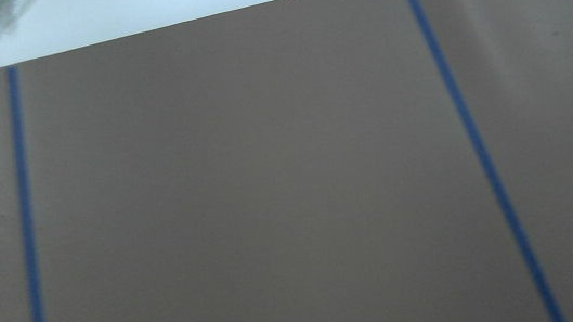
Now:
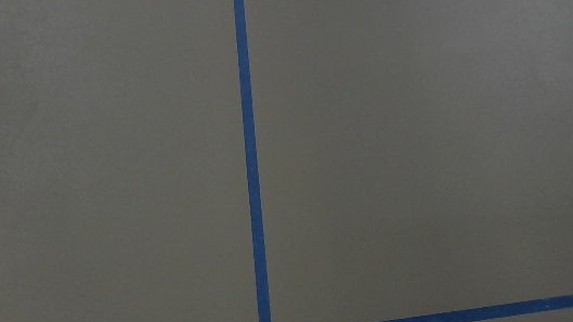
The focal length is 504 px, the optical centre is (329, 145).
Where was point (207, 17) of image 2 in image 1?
out of view
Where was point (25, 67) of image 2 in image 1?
out of view
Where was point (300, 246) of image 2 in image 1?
out of view
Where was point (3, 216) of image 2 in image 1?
out of view
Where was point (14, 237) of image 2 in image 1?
out of view
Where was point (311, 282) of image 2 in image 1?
out of view
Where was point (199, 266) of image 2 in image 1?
out of view
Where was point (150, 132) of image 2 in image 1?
out of view
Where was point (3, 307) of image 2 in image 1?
out of view
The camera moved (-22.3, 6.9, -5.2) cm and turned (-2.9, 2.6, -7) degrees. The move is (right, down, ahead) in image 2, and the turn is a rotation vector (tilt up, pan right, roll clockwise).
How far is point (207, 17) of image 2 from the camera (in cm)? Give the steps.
In image 1: out of view, so can't triangulate
Estimated depth ≈ 48.4 cm
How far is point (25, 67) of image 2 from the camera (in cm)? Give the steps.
In image 1: out of view, so can't triangulate
Estimated depth ≈ 45.9 cm
